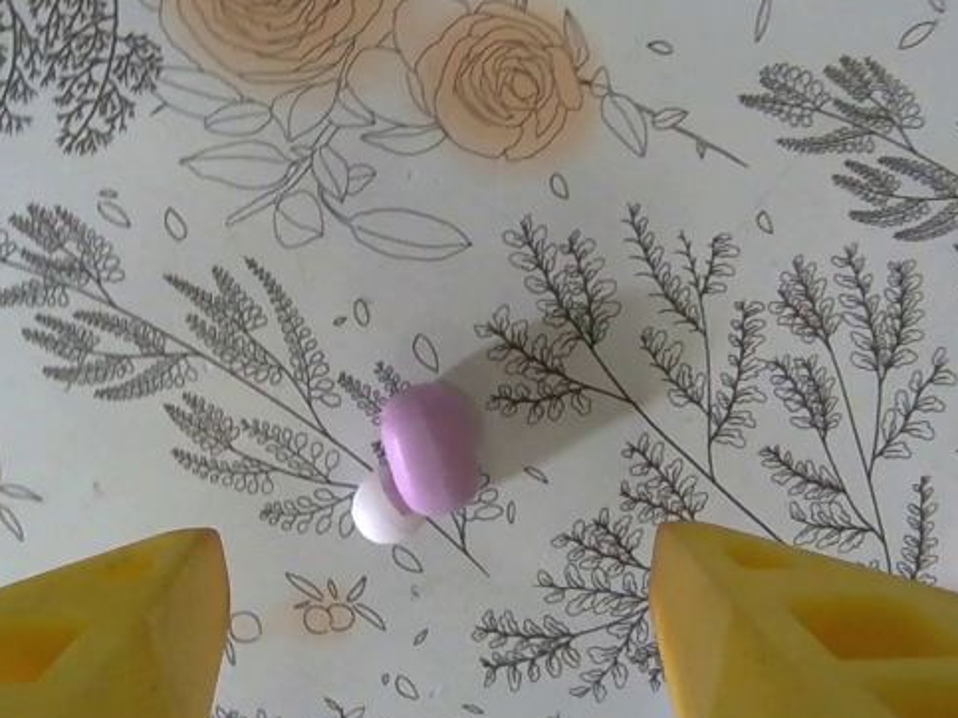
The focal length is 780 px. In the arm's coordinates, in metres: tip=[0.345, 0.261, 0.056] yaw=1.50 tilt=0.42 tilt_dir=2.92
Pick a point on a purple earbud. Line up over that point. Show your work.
Purple earbud: pixel (431, 445)
Going straight down, the gripper lands at: (427, 490)
Error right in the picture ≈ 0.001 m
Error up in the picture ≈ 0.007 m
Picture right, in the arm's axes = (cos(yaw), sin(yaw)) = (cos(1.50), sin(1.50)) = (0.071, 0.997)
Picture up, in the arm's axes = (-sin(yaw), cos(yaw)) = (-0.997, 0.071)
Move = error right × picture right + error up × picture up = 0.001 × (0.071, 0.997) + 0.007 × (-0.997, 0.071) = (-0.007, 0.001) m
Goal = tip + move = (0.345, 0.261) + (-0.007, 0.001) = (0.338, 0.262) m
Length of the move = √((-0.007)² + 0.001²) = 0.007 m
Already lined up (within 0.02 m)? 0.007 < 0.02, so yes
